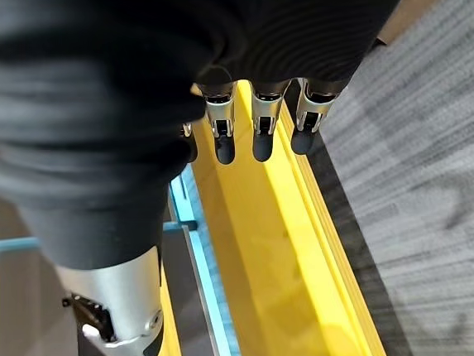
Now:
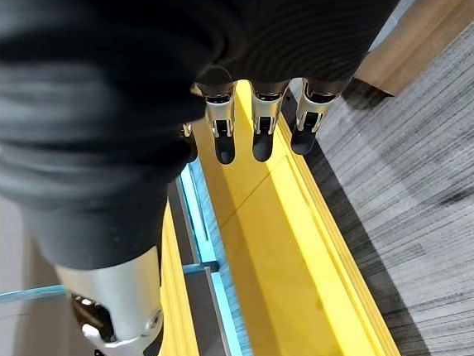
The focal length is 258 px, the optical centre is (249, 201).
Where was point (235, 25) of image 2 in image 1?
on the gripper
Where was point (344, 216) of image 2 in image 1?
[324, 176]
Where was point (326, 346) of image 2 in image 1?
[296, 298]
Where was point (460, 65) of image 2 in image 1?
[457, 14]
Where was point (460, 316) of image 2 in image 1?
[424, 272]
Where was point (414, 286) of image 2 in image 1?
[384, 245]
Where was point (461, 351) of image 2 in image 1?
[421, 304]
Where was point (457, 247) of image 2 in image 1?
[430, 207]
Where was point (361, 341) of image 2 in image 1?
[329, 293]
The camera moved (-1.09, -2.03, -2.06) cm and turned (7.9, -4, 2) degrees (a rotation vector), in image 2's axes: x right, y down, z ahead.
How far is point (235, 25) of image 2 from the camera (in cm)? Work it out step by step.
Same point in image 1: it moves with the camera, so can't triangulate
Depth by eye ≈ 5.9 cm
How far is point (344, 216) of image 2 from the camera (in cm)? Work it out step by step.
Same point in image 1: (324, 176)
Lens distortion: small
With the camera's turn undone = (324, 176) rotated by (-7.9, 4, -2) degrees = (343, 209)
Shift in y = 209 - 216 = -7 px, too small to triangulate
Depth by eye ≈ 66.9 cm
